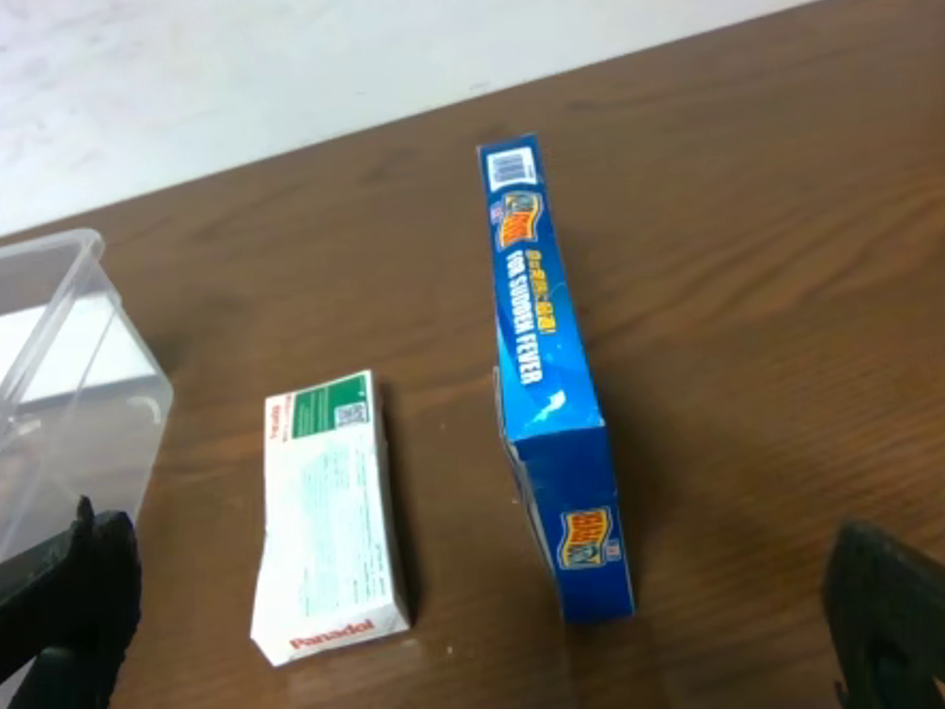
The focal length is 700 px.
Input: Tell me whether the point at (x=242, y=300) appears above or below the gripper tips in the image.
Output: above
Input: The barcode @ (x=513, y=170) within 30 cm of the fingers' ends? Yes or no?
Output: yes
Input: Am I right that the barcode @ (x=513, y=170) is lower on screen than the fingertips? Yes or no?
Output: no
